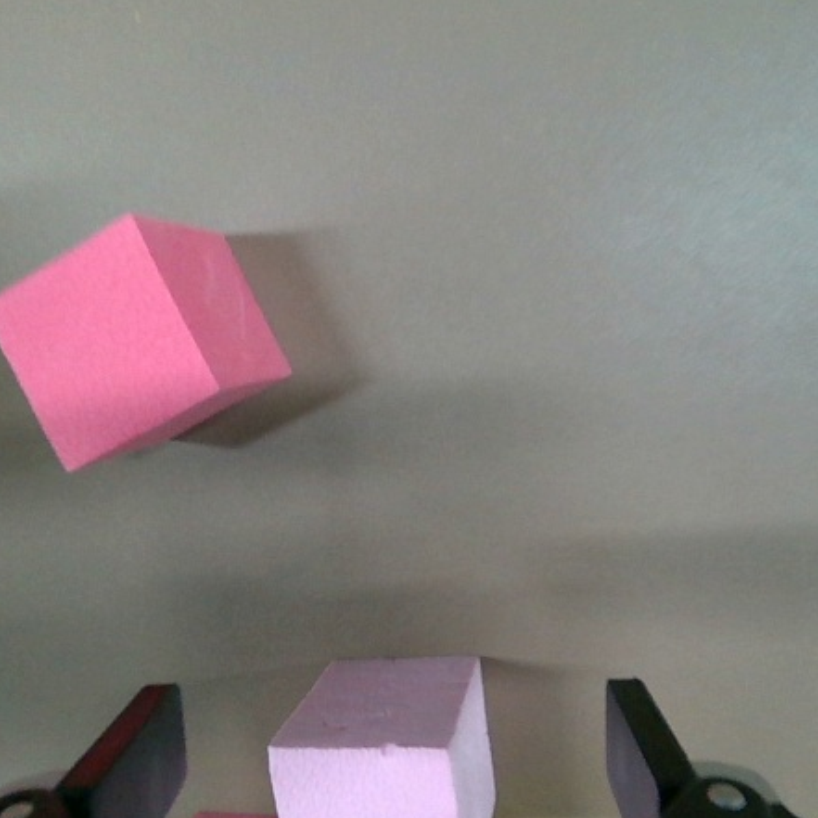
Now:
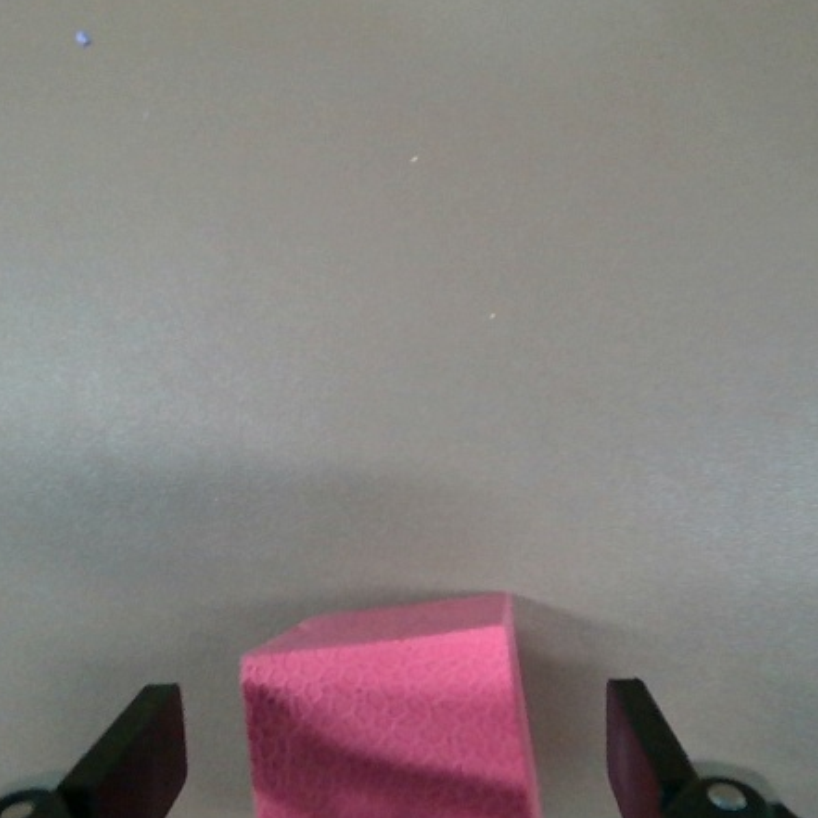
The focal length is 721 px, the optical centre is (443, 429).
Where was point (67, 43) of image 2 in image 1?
out of view
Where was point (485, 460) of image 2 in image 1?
[168, 133]
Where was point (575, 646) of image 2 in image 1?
[280, 252]
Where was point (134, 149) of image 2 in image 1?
out of view
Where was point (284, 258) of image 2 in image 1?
out of view
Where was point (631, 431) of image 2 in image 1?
[267, 62]
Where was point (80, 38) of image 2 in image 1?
out of view
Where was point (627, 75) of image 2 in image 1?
out of view
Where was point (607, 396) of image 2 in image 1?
[240, 40]
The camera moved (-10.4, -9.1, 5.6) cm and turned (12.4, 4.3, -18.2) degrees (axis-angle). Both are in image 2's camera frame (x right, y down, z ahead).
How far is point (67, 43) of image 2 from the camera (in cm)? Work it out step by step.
In image 1: out of view, so can't triangulate
Estimated depth: about 25.5 cm
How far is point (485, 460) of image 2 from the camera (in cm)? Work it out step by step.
In image 1: (168, 133)
Lens distortion: small
Without the rotation = (168, 133) rotated by (-12.4, -4.3, 18.2) degrees = (206, 221)
Shift in x = 206 - 485 = -279 px
Pixels from centre = 206 - 443 = -237 px
Depth = (focal length * move right - pixels from centre * move ahead) / shift = (721 * (-10.4) - (-237) * 5.6) / (-279) = (-7498.4 - (-1327.2)) / (-279) = -6171.2 / (-279) = 22.1 cm
